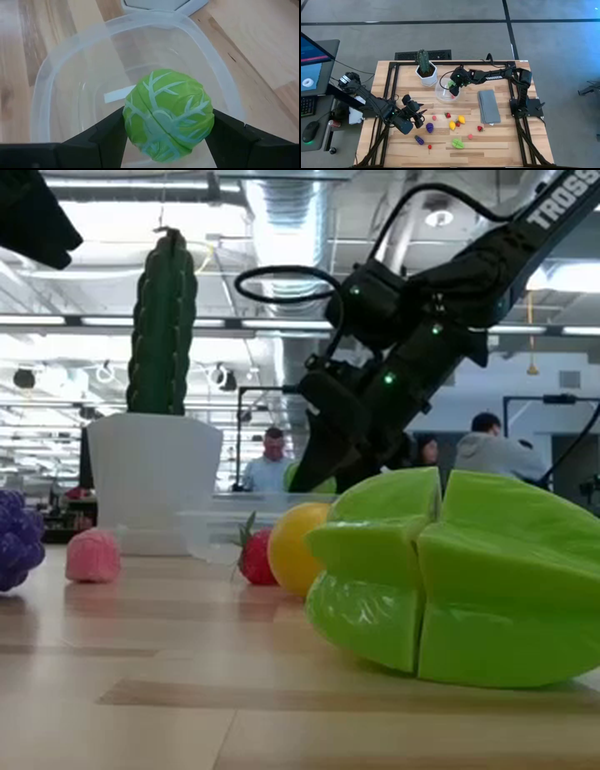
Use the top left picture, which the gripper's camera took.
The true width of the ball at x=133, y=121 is forty-eight millimetres.
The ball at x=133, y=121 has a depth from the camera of eighty millimetres.
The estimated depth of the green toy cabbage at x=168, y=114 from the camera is seventy-three millimetres.
